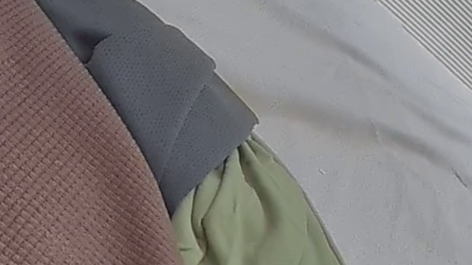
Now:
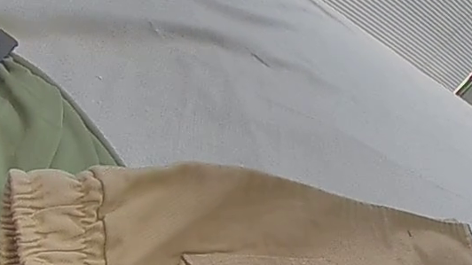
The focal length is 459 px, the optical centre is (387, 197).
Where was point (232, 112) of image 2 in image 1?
[439, 234]
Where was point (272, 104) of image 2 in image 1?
out of view
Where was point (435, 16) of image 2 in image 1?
out of view
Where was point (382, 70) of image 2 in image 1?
out of view
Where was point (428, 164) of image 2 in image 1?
out of view
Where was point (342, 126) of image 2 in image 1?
out of view
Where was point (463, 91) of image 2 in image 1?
out of view
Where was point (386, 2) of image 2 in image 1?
out of view
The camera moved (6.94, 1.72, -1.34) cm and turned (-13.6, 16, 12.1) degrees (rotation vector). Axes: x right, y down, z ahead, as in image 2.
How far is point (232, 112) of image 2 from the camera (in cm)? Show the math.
In image 1: (439, 234)
Lens distortion: too large to triangulate
Estimated depth ≈ 39.0 cm
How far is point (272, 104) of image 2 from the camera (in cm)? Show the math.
In image 1: out of view, so can't triangulate
Estimated depth ≈ 45.5 cm
